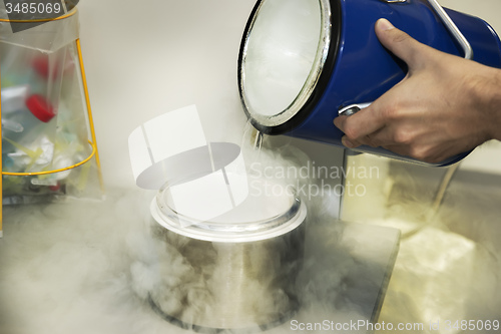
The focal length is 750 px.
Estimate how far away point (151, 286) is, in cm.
98.3
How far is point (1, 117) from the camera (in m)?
1.09
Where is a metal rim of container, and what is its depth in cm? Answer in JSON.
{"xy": [232, 230], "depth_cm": 91.5}
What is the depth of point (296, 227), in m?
0.95
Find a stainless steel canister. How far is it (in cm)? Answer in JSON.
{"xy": [228, 264], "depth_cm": 91.0}
